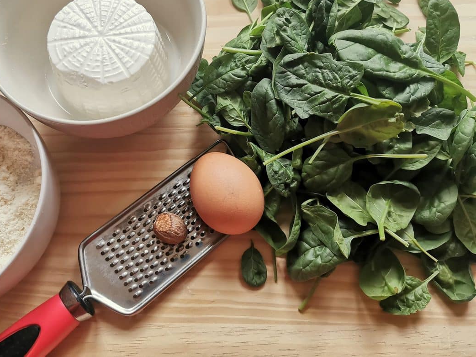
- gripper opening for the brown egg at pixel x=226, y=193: 4.4 centimeters
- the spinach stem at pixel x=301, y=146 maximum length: 5.2 centimeters
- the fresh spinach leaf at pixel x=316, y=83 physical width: 4.9 centimeters
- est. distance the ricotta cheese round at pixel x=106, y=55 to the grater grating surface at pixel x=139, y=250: 13.2 centimeters
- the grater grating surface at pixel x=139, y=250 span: 13.6 centimeters
